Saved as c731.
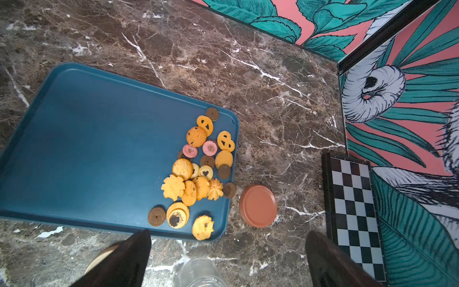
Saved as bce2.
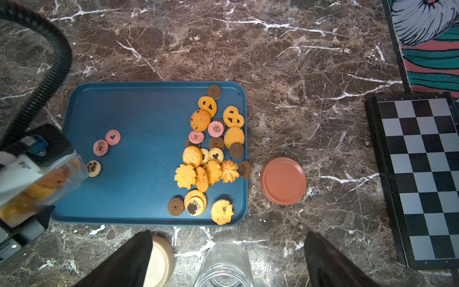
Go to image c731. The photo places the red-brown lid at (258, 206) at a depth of 34.1 centimetres.
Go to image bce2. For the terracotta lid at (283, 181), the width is 8.5 centimetres.
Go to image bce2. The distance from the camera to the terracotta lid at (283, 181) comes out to 29.4 centimetres.
